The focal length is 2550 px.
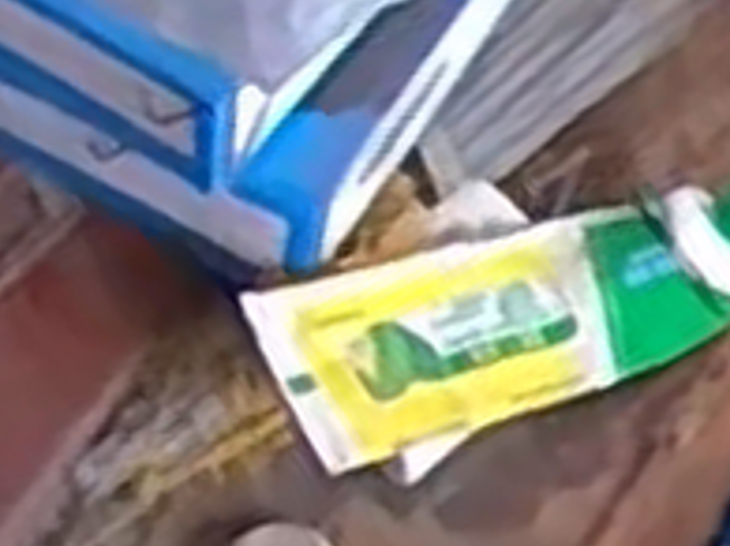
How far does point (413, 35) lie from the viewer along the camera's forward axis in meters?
0.78

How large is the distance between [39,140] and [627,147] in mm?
195

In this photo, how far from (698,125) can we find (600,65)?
1.52 inches

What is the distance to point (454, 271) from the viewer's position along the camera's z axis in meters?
0.77

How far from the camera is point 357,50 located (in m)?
0.76

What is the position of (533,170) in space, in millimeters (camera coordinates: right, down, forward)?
(55, -34, 834)

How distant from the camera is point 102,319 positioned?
0.78 meters

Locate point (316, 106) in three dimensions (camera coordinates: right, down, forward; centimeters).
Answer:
(-1.4, -4.9, 75.0)

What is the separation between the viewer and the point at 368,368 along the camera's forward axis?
0.75 m

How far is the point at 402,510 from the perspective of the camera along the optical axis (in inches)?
30.21

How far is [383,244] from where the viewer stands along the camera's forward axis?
0.79m

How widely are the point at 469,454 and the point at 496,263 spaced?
0.06 meters

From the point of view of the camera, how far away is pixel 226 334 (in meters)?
0.78

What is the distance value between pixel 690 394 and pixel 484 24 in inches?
5.54

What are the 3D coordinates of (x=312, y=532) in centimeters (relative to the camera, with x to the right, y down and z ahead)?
(-1.5, 7.6, 74.7)

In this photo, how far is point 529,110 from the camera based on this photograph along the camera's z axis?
84.1cm
